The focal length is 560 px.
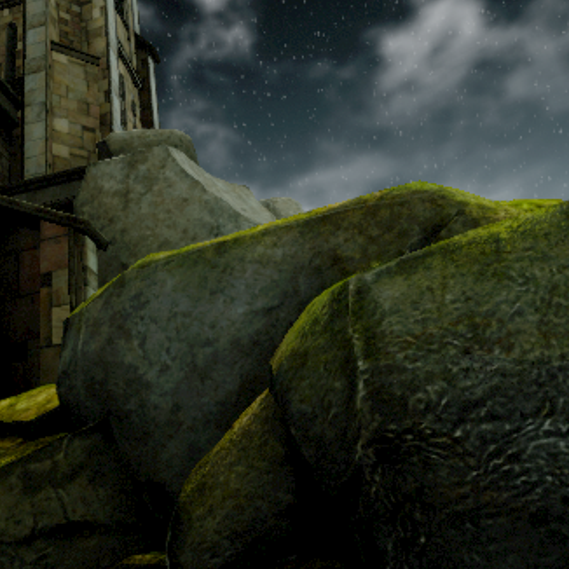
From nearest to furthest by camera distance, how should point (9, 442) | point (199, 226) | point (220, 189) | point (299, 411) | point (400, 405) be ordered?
1. point (400, 405)
2. point (299, 411)
3. point (9, 442)
4. point (199, 226)
5. point (220, 189)

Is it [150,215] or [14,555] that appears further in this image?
[150,215]

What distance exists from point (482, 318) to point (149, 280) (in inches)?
117

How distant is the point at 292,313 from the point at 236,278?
1.93ft

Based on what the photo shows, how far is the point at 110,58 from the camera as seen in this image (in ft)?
55.2

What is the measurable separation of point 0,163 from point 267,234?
12.8 m

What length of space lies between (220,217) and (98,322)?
748 centimetres

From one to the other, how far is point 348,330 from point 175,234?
380 inches

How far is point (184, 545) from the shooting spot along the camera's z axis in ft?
9.62

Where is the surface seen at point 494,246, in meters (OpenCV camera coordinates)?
(0.91, -0.16, 2.60)

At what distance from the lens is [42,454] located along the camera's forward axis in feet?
12.9

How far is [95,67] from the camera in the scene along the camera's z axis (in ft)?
54.3

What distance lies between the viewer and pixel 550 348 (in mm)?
2171

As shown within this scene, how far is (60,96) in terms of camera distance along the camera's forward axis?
1535cm

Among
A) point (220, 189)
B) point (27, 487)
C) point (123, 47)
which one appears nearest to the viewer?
point (27, 487)

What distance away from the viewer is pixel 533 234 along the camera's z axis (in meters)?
2.56

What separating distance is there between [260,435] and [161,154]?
10547 mm

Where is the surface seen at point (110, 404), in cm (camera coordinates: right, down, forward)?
(-139, 96, 428)

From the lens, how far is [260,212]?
48.8 ft

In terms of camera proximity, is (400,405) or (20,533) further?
(20,533)

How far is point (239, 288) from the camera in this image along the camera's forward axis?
4310mm

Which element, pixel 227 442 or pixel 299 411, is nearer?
pixel 299 411

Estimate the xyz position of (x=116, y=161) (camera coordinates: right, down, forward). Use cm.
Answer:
(-394, -284, 1266)
